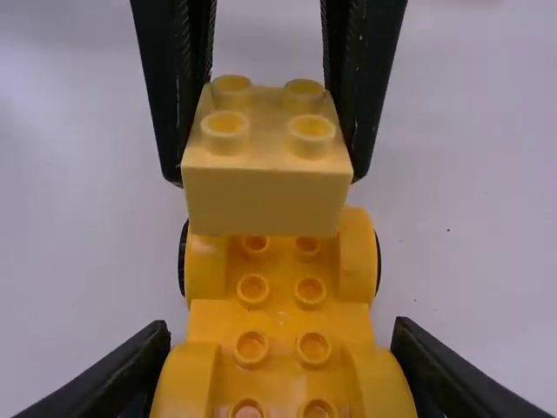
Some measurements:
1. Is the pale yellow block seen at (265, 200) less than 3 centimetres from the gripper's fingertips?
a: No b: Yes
a
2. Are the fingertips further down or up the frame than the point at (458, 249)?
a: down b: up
a
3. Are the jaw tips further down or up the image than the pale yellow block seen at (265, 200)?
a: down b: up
a
